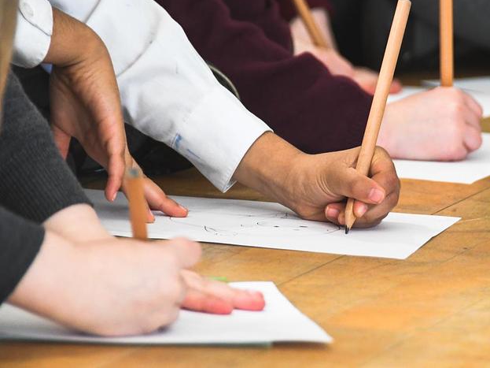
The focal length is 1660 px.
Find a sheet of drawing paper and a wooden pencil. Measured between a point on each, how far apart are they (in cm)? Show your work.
Sheet of drawing paper: pixel (278, 228), depth ≈ 118.0 cm
Wooden pencil: pixel (380, 99), depth ≈ 115.8 cm
Offset in the image plane ≈ 11.5 cm
Depth offset = 118.0 − 115.8 = 2.2 cm
Straight-line distance = √(offset in the image plane² + depth offset²) = √(11.5² + 2.2²) = 11.7 cm
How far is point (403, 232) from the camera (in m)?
1.172
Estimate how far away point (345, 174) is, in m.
1.140
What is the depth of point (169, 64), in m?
1.209
